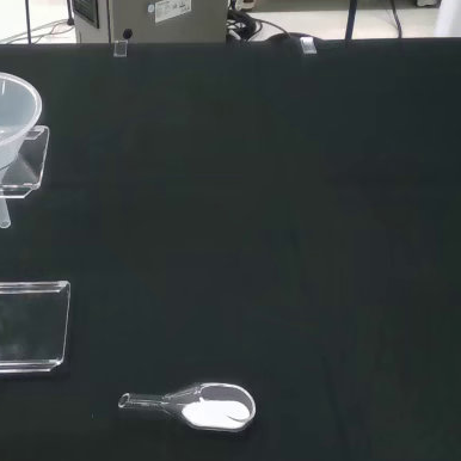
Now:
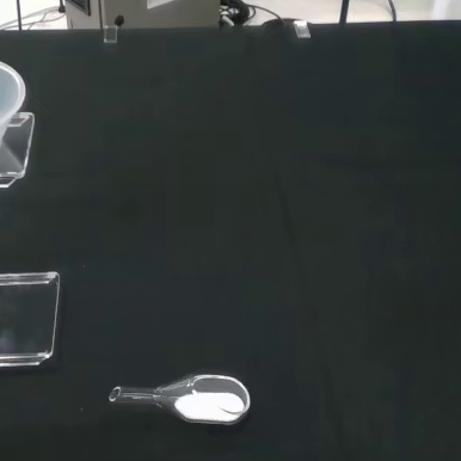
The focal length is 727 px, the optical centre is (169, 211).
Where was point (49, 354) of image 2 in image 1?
[60, 360]
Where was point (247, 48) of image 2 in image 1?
[256, 63]
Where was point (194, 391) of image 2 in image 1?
[201, 398]
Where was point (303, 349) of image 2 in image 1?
[308, 358]
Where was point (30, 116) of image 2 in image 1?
[45, 129]
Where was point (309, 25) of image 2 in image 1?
[316, 41]
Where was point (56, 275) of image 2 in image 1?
[67, 284]
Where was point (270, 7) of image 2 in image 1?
[276, 22]
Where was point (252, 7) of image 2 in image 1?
[259, 22]
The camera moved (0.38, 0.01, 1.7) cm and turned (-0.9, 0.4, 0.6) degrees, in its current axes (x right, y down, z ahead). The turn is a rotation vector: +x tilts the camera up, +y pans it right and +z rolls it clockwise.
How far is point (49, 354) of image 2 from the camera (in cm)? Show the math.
In image 1: (60, 360)
Lens distortion: small
Corrected for the turn = (60, 360) rotated by (0.9, -0.4, -0.6) degrees = (57, 349)
Shift in x = 57 - 49 = 8 px, too small to triangulate
Depth ≈ 60.0 cm
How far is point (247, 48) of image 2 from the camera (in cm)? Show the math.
In image 1: (256, 63)
Lens distortion: small
Corrected for the turn = (256, 63) rotated by (0.9, -0.4, -0.6) degrees = (250, 50)
Shift in x = 250 - 247 = 3 px, too small to triangulate
Depth ≈ 99.0 cm
